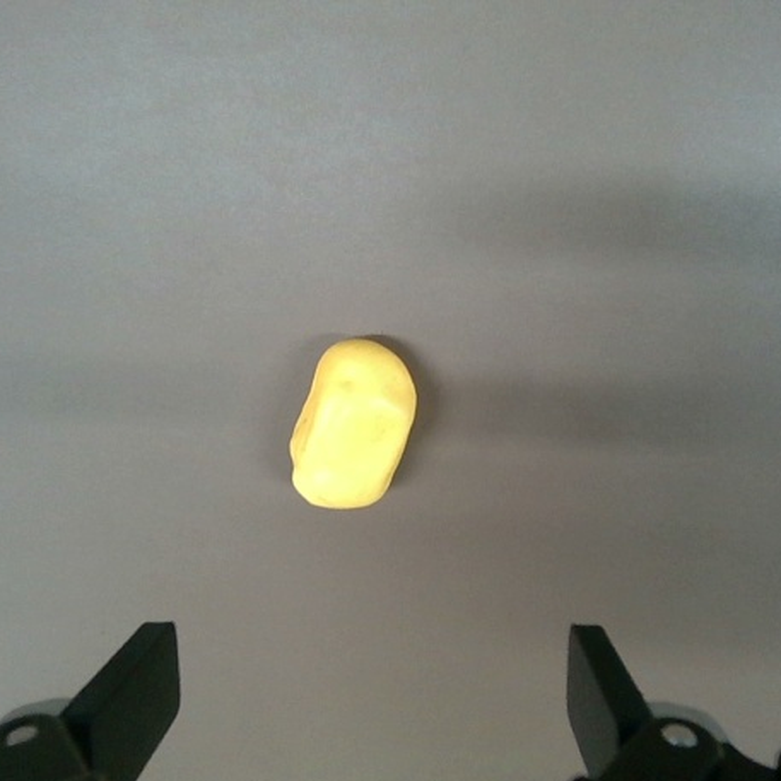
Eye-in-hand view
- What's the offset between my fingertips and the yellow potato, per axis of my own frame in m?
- left: 0.019 m, up: 0.046 m, forward: 0.157 m
